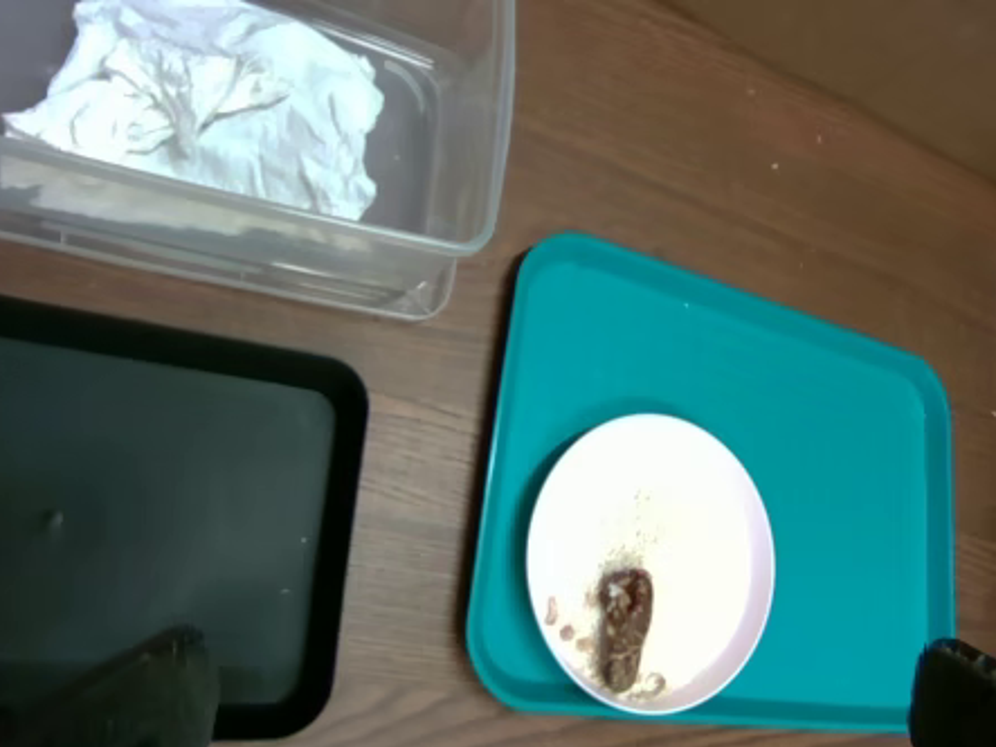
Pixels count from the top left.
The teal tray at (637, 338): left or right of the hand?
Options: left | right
right
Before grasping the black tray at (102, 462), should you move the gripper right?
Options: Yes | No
No
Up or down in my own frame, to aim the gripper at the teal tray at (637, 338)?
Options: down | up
down
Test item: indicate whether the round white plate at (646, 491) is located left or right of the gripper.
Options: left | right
right
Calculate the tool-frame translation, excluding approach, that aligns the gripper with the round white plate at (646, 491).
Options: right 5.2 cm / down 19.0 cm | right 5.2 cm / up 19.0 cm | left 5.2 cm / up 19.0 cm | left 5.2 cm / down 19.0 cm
right 5.2 cm / down 19.0 cm
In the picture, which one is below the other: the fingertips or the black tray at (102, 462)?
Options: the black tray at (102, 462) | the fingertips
the fingertips
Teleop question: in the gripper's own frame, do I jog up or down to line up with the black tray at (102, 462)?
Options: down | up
down
